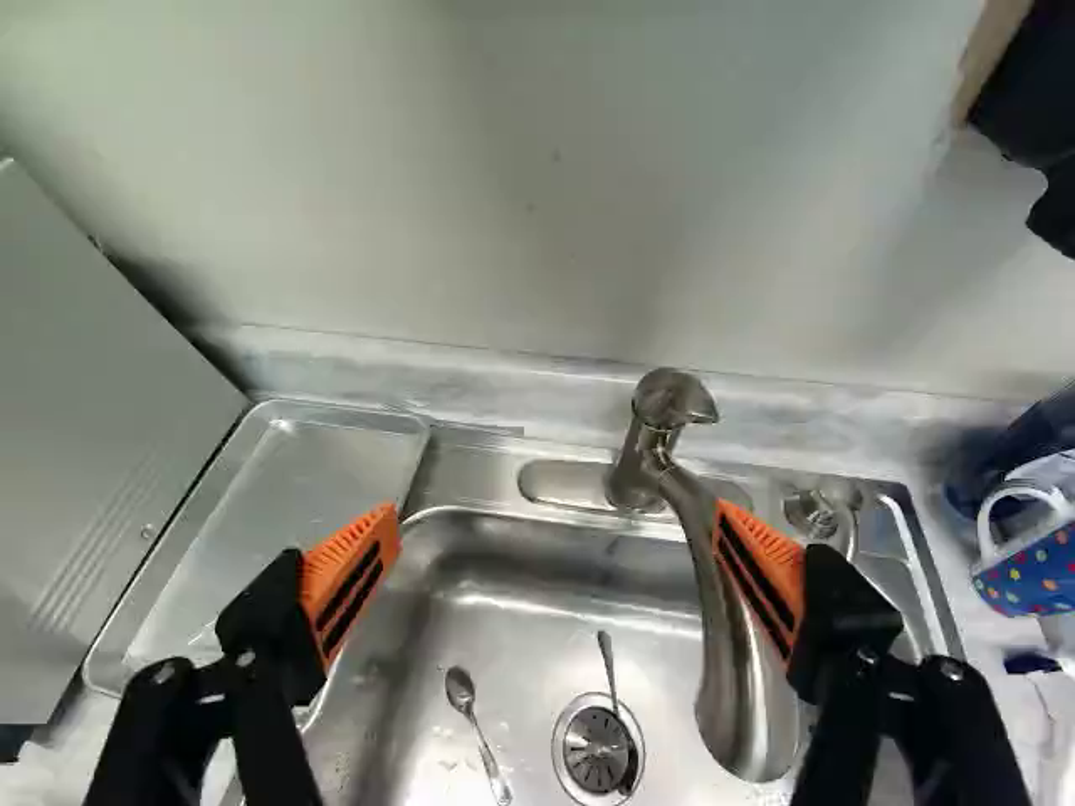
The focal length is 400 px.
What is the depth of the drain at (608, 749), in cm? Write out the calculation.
Physical span ≈ 11.2 cm
Edges: (553, 749), (642, 749)
Span in the image = 642 - 553 = 89 px
Depth = focal length × physical span / span in the image = 400 × 11.2 / 89 = 50.3 cm
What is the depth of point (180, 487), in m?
0.424
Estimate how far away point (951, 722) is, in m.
0.087
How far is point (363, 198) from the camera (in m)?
0.329
